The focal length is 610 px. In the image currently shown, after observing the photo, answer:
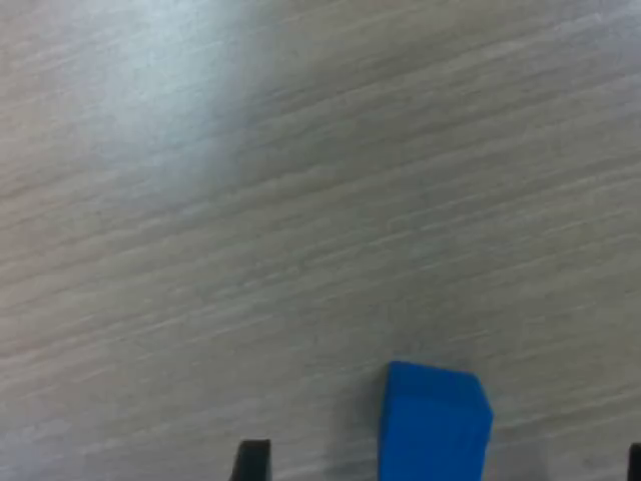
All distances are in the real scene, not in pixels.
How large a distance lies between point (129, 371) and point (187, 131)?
0.074 metres

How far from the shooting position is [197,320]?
18.3cm

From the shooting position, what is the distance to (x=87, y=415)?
7.46 inches

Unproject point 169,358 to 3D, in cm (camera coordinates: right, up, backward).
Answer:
(-4.5, -3.5, -18.5)

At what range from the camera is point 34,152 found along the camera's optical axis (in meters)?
0.181

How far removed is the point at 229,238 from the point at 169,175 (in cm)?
2.5

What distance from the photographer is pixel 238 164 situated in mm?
177

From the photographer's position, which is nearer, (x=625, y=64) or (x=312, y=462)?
(x=625, y=64)

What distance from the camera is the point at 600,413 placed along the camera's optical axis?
0.580 feet

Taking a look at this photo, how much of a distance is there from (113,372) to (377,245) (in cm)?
8.9

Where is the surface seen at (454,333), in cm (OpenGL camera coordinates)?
(3.9, -2.6, -17.7)

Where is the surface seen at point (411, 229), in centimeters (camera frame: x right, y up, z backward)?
(2.6, 0.4, -17.5)

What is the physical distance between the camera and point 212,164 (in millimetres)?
177

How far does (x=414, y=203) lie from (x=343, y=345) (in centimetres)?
4.6

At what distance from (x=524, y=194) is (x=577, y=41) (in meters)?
0.043

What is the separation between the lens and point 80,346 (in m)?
0.187

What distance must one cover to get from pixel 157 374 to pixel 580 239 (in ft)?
0.423

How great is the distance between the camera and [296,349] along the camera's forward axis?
18.2 cm

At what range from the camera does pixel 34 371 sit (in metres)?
0.189
